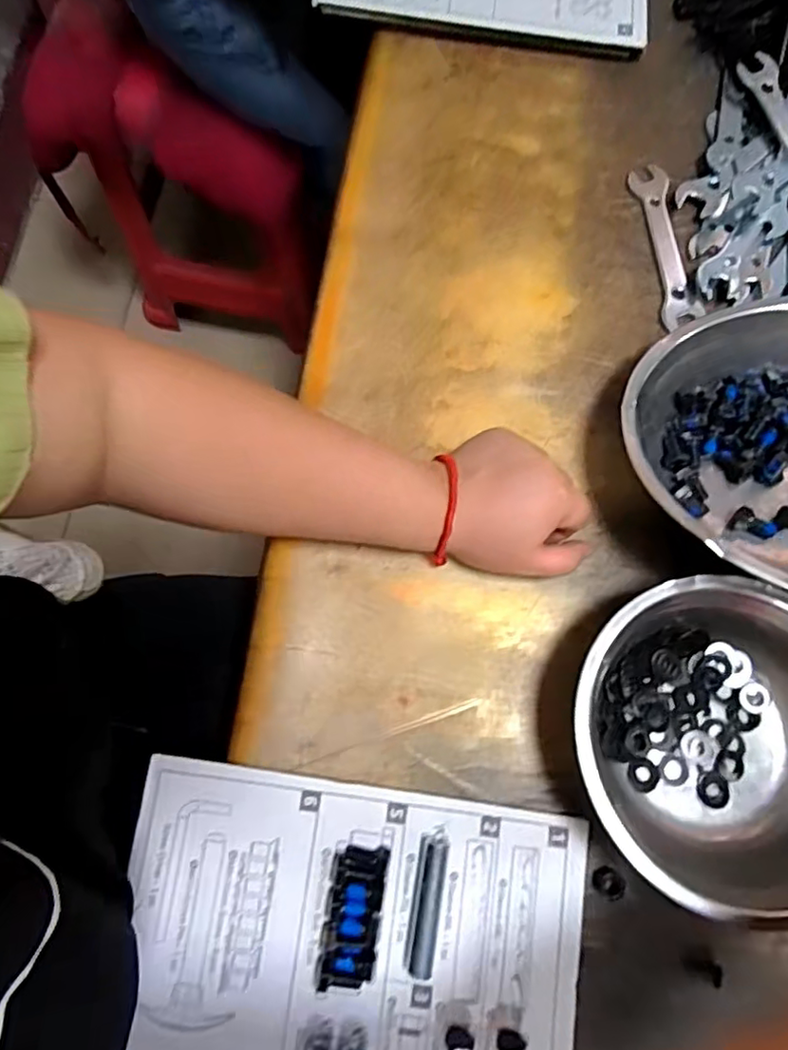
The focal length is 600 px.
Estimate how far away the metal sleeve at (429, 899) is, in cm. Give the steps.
Edge pixels: (436, 834), (417, 980)
Real span across the view ~ 8.9 cm
Span in the image = sqrt((436 - 417)**2 + (980 - 834)**2) = 147 px
Distance = focal length * real span / span in the image = 600 * 8.9 / 147 = 36.3 cm
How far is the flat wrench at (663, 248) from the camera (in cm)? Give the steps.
Edge pixels: (642, 168), (684, 324)
Real span across the view ~ 13.0 cm
Span in the image = sqrt((684 - 642)**2 + (324 - 168)**2) = 162 px
Distance = focal length * real span / span in the image = 600 * 13.0 / 162 = 48.1 cm
